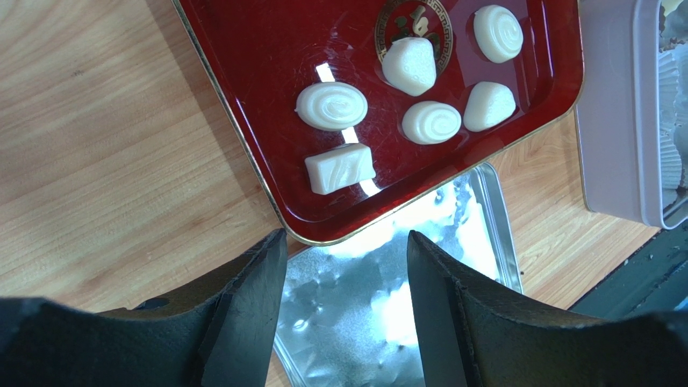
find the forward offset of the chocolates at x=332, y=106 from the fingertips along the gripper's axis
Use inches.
Approximately 2.8 in
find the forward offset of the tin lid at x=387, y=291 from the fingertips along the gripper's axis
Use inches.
Approximately 0.9 in
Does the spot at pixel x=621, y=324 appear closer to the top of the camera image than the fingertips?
No
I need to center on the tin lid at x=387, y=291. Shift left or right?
Right
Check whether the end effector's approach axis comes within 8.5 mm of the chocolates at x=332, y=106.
No
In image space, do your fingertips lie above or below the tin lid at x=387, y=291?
Above
